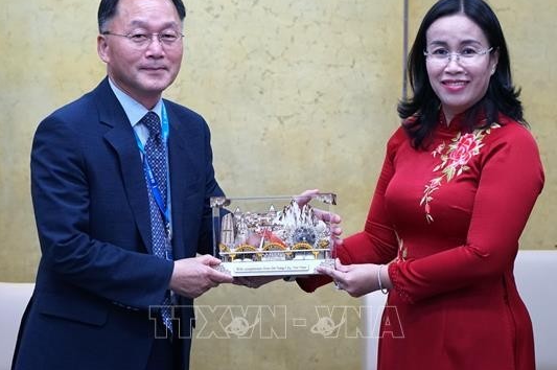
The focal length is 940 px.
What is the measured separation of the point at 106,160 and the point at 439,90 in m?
0.93

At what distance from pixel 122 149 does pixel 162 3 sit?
0.44m

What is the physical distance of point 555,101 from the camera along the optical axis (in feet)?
15.3

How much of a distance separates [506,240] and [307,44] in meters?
2.29

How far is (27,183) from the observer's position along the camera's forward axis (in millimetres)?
4487

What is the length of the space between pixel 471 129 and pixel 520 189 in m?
0.24

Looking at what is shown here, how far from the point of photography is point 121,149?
2.45 m

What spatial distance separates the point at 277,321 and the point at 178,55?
2.29 m

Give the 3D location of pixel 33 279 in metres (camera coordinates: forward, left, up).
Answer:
(4.55, 1.18, -0.46)

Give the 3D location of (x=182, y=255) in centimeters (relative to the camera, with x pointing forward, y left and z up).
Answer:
(257, 26, -19)

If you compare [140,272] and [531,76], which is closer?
[140,272]

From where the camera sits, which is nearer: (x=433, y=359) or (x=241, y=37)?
(x=433, y=359)

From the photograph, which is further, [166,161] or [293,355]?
[293,355]

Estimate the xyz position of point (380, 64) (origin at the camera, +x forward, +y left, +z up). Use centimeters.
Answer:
(454, -49, 58)

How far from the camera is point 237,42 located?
4519 mm

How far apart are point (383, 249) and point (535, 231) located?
1982 mm

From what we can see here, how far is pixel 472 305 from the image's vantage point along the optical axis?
8.24 feet

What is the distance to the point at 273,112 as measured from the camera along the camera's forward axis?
179 inches

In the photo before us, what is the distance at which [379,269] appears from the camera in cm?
265

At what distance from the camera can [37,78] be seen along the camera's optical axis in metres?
4.48

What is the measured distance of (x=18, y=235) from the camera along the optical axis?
450cm
